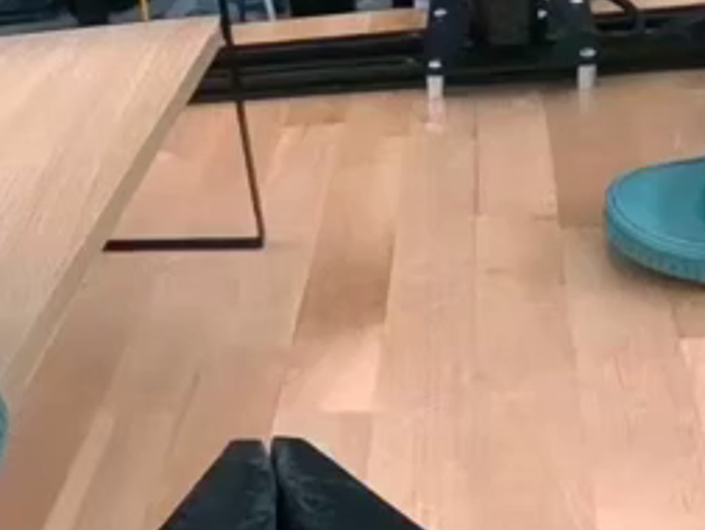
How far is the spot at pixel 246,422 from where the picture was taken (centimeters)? About 43.4 centimeters.
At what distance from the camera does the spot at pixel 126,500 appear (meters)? About 0.396 meters.
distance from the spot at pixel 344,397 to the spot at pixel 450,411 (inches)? About 2.0 inches.
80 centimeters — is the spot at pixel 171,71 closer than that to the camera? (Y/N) Y.
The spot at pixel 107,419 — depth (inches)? About 17.4 inches.
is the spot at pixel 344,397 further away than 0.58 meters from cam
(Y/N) N.
